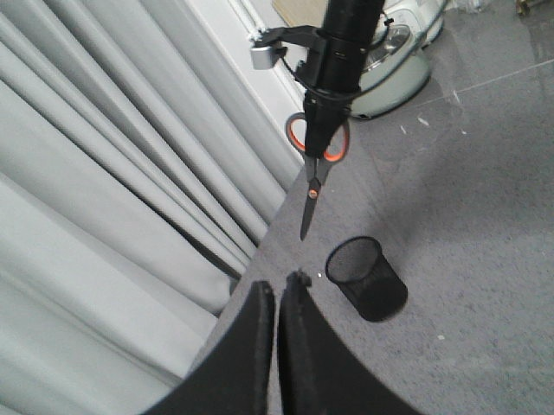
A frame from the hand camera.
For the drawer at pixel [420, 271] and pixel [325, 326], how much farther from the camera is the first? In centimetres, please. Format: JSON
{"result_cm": null}
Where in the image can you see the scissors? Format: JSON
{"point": [311, 191]}
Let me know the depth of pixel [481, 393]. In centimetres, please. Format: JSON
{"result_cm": 47}
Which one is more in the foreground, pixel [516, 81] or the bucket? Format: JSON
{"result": "bucket"}
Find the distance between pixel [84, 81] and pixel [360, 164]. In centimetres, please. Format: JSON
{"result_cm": 60}
